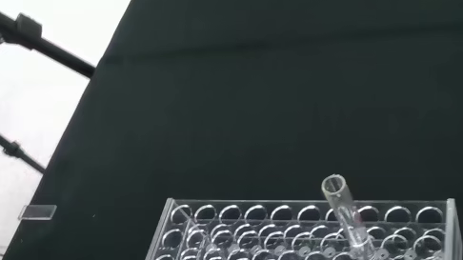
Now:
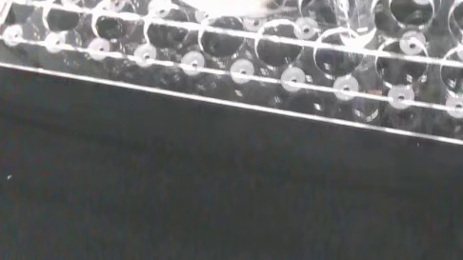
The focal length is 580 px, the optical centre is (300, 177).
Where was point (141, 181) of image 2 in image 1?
out of view
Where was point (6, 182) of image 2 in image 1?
out of view
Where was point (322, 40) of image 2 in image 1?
out of view
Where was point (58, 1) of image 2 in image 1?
out of view
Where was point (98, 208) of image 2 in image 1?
out of view
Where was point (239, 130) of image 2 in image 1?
out of view
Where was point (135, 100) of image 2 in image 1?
out of view
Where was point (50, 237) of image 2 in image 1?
out of view
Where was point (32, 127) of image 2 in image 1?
out of view
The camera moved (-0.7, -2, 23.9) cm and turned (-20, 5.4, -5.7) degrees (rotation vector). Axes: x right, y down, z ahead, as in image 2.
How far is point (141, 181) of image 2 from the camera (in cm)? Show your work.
Same point in image 1: out of view, so can't triangulate
Depth ≈ 25.8 cm
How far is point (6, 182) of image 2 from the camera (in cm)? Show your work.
Same point in image 1: out of view, so can't triangulate
Depth ≈ 26.8 cm
